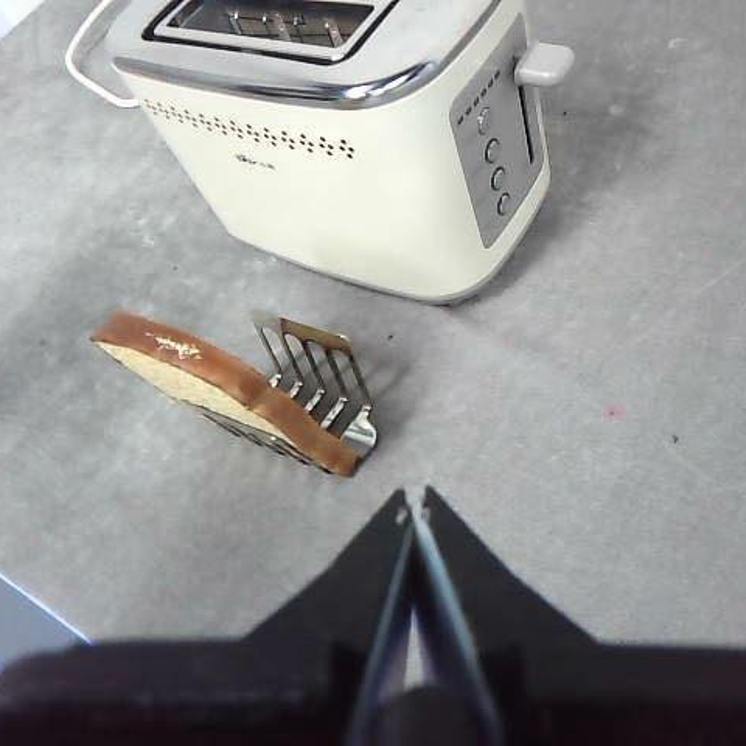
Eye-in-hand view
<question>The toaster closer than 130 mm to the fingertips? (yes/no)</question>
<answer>No.</answer>
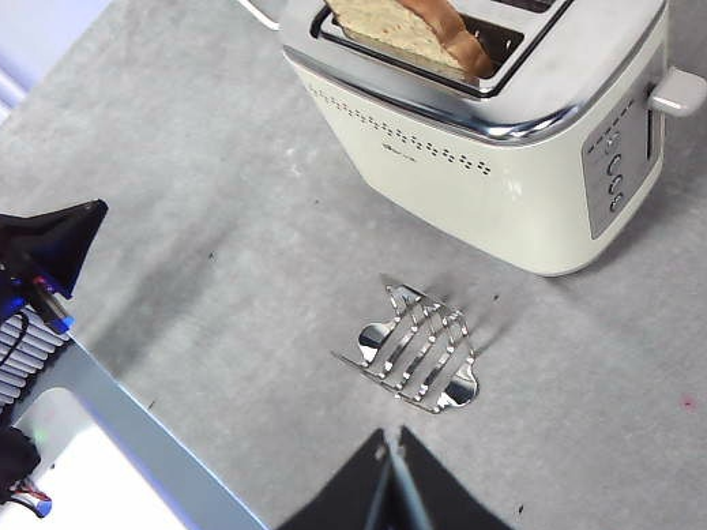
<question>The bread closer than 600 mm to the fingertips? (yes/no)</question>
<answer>Yes.</answer>
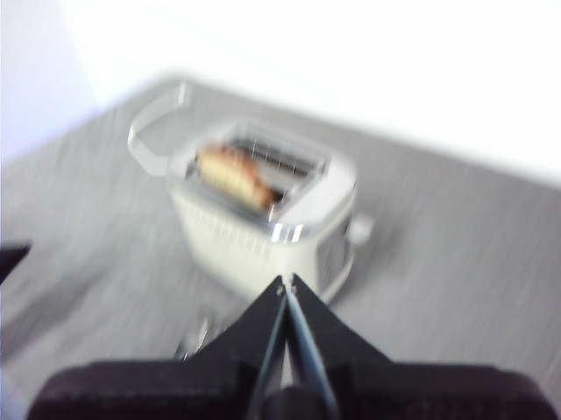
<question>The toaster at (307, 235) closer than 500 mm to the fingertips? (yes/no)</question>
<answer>Yes.</answer>
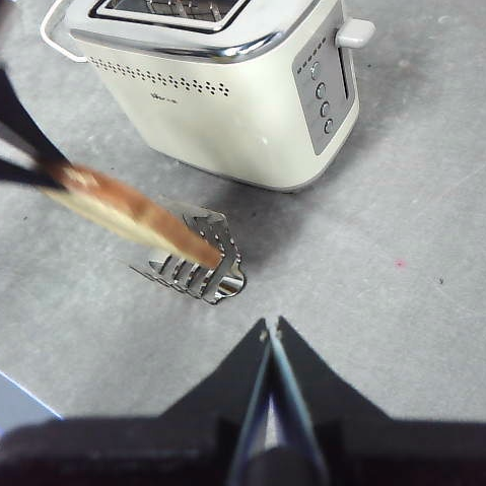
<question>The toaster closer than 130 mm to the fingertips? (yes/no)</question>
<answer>No.</answer>
